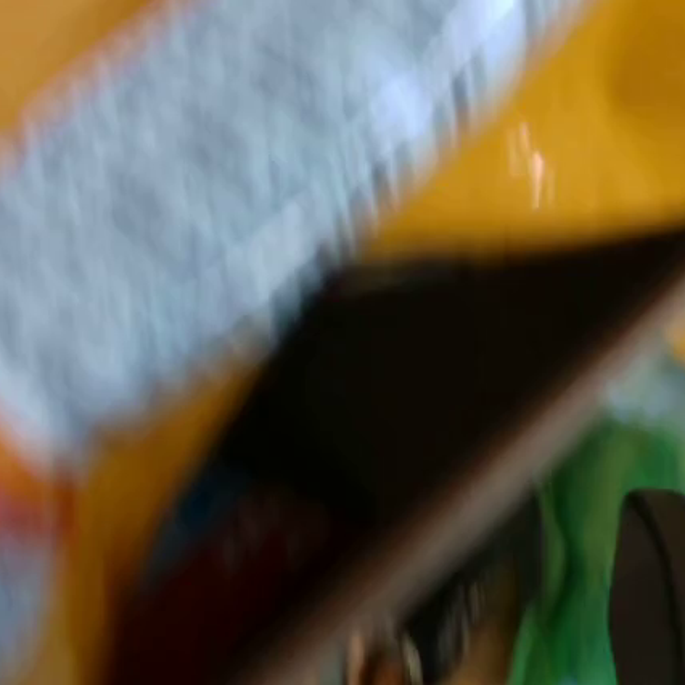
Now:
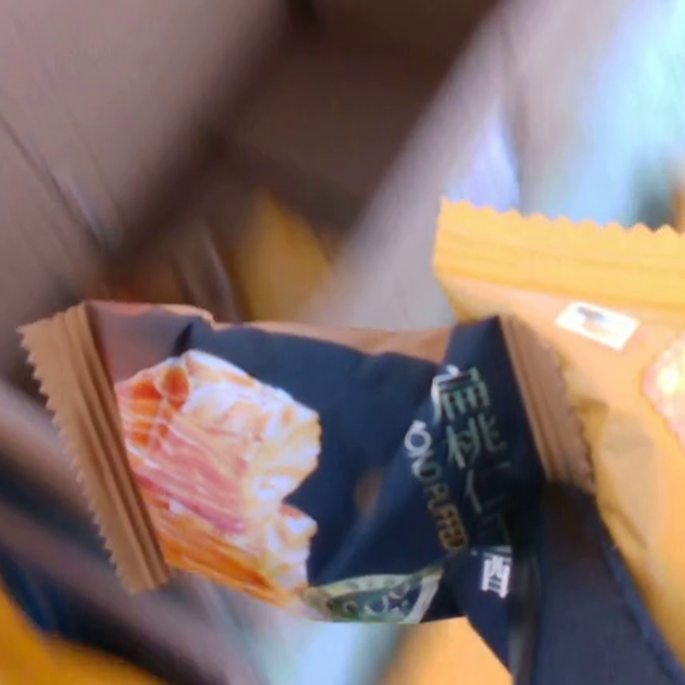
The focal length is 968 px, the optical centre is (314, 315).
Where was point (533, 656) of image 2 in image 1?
on the gripper
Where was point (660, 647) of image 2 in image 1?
on the gripper
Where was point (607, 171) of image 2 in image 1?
out of view
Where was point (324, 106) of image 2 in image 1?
out of view
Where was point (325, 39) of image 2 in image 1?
out of view
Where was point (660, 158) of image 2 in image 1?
out of view
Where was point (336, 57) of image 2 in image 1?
out of view
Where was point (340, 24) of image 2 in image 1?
out of view
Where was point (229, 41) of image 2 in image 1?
out of view
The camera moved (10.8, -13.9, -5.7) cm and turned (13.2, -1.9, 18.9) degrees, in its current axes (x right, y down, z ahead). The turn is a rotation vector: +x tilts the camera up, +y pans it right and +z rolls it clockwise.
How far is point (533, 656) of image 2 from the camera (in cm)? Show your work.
Same point in image 1: it moves with the camera, so can't triangulate
Depth ≈ 7.6 cm
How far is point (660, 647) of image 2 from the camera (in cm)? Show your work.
Same point in image 1: it moves with the camera, so can't triangulate
Depth ≈ 7.7 cm
